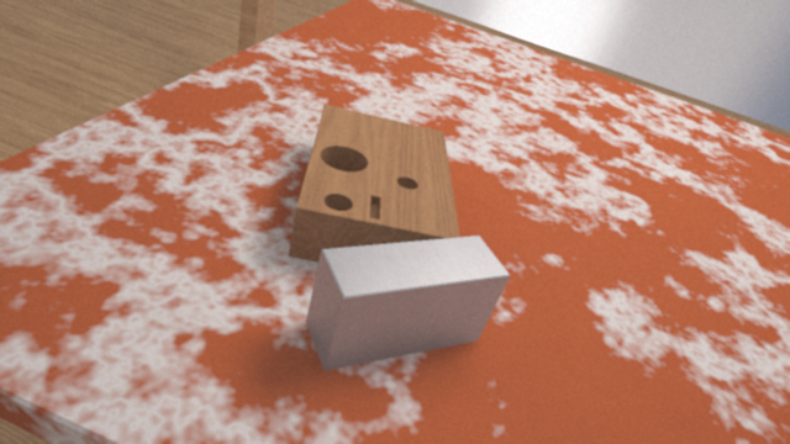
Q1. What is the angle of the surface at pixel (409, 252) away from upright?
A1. ~90°

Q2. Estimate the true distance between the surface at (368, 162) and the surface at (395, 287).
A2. ~6.8 inches

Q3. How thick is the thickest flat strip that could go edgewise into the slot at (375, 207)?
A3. ~0.3 inches

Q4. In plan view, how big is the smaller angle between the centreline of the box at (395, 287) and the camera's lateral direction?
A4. ~24°

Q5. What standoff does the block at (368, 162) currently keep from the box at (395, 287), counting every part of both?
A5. ~0.6 inches

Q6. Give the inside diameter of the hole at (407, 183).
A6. ~0.7 inches

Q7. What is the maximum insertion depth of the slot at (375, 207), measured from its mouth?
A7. ~0.3 inches

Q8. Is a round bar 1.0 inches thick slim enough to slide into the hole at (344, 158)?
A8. yes

